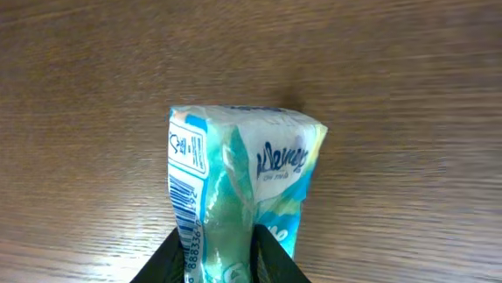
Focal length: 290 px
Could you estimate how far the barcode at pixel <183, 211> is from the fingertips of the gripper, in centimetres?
2.4
